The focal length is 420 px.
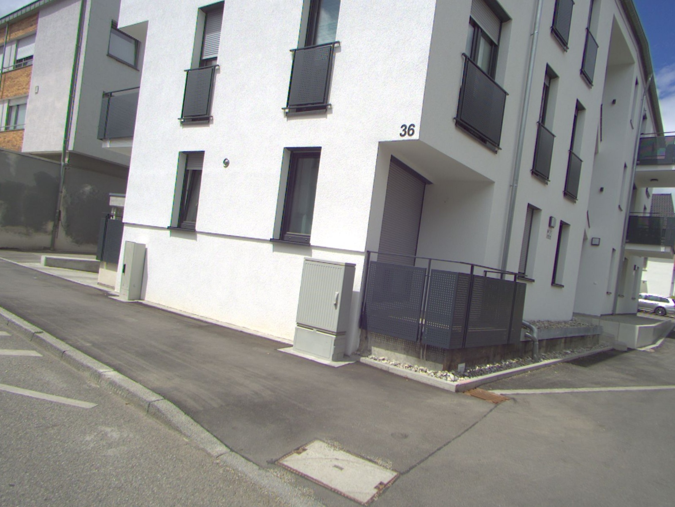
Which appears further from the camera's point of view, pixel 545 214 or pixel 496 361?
pixel 545 214

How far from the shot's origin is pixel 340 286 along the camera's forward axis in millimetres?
5914

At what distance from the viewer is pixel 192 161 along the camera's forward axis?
894cm

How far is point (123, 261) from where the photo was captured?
9.73 meters

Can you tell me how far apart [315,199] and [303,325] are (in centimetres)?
195

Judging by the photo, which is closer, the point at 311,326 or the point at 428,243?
the point at 311,326

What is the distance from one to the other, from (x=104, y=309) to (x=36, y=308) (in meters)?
1.02

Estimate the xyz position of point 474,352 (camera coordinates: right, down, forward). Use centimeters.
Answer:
(207, 144, 621)

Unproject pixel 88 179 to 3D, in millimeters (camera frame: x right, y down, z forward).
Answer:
(-10083, -2891, 17216)

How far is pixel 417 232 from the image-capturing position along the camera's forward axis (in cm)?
845

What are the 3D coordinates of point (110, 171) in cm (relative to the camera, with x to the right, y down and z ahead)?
(-958, -334, 1795)

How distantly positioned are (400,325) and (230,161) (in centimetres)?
445

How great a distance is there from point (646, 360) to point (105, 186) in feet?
64.4

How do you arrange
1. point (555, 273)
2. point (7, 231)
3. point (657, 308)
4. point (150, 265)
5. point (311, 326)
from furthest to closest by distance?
1. point (657, 308)
2. point (7, 231)
3. point (555, 273)
4. point (150, 265)
5. point (311, 326)

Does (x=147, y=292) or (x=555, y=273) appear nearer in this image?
(x=147, y=292)

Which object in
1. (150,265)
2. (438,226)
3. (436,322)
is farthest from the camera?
(150,265)

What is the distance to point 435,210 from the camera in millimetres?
8412

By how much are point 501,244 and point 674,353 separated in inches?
310

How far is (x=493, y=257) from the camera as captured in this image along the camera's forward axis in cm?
796

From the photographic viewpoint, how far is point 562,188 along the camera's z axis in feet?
32.8

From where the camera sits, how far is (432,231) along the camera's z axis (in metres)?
8.40

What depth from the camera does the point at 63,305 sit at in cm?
765

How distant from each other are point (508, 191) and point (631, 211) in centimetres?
1335
